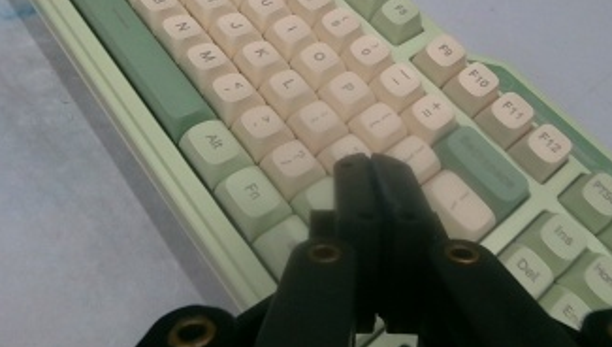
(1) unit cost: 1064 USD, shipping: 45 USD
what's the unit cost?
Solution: 1064 USD
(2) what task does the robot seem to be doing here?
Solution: pressing a key on a keyboard
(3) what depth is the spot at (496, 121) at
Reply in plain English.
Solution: From the viewpoint of this photo, the spot at (496, 121) is 157 mm away.
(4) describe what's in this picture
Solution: A black gripper with brass-colored rings at its joints is held over a green and cream computer keyboard on a pale grayish surface.
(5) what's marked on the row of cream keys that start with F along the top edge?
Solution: They have F-key labels such as F9, F10, F11 and F12 printed on them.
